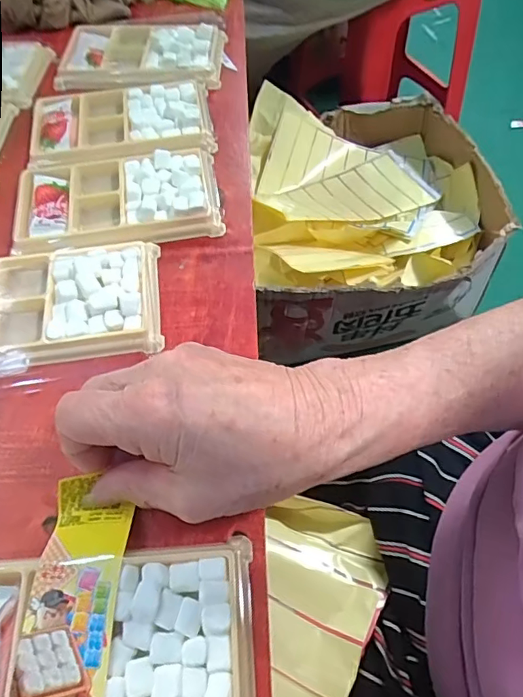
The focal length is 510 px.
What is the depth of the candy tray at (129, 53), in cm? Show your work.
Endpoints: (61, 58), (222, 56)
True size ≈ 13.6 cm
Size in the image = √((222 − 61)² + (58 − 56)²) = 161 px
Distance = focal length × true size ÷ size in the image = 510 × 13.6 ÷ 161 = 43.1 cm
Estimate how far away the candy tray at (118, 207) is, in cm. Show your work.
Endpoints: (14, 208), (218, 191)
True size ≈ 13.7 cm
Size in the image = √((218 − 14)² + (208 − 191)²) = 205 px
Distance = focal length × true size ÷ size in the image = 510 × 13.7 ÷ 205 = 34.1 cm
